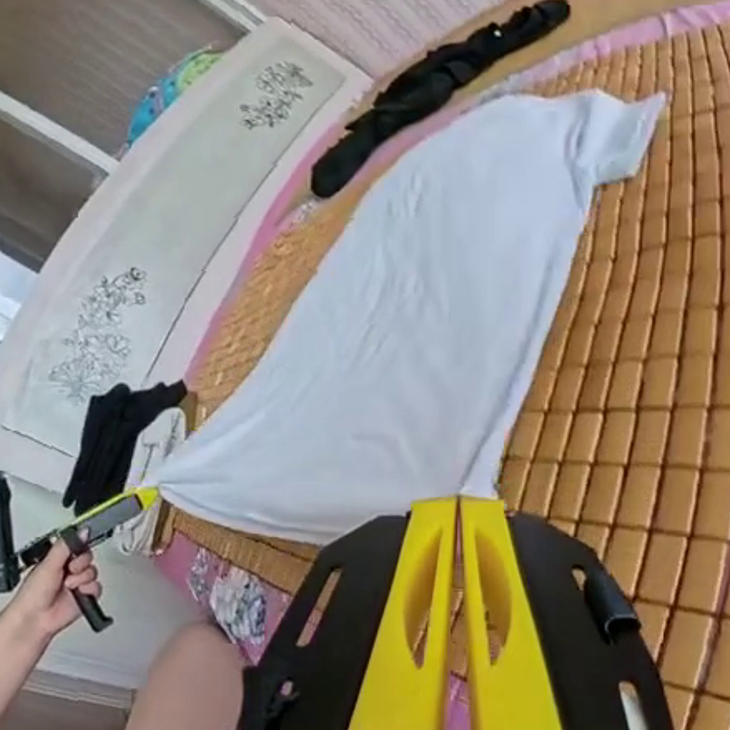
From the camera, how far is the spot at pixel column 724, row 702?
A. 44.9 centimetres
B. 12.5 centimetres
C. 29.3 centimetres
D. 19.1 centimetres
B
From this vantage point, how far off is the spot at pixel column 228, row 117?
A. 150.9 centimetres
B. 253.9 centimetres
A
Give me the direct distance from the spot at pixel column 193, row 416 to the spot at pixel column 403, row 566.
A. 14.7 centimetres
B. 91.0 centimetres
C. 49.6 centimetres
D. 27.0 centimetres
B
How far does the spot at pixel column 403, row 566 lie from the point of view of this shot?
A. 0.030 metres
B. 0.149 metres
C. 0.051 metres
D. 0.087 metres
D
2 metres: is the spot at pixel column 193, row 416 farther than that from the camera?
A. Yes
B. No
B
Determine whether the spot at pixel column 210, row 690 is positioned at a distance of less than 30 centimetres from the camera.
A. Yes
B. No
B
